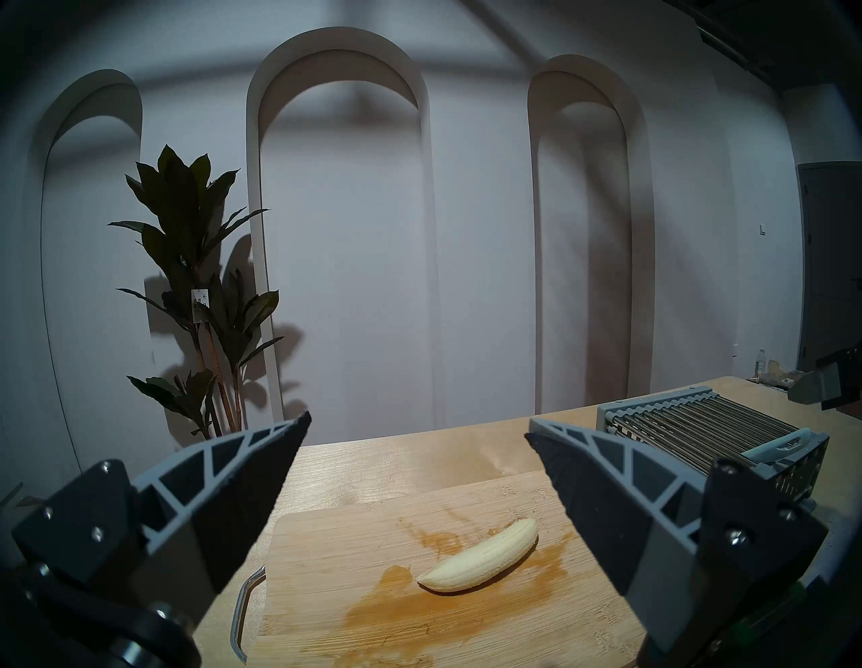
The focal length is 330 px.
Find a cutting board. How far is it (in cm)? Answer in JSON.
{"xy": [326, 536], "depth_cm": 32.2}
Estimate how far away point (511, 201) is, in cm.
153.4
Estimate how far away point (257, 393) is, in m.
1.41
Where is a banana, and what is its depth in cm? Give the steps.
Position in the image: (480, 558)
Opposite edges: (473, 545), (491, 579)
Size in pixels = sqrt((491 - 473)**2 + (579 - 545)**2) = 38 px
Physical size ~ 3.2 cm
Distance = focal length * physical size / size in pixels = 330 * 3.2 / 38 = 27.8 cm
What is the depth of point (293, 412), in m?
1.66
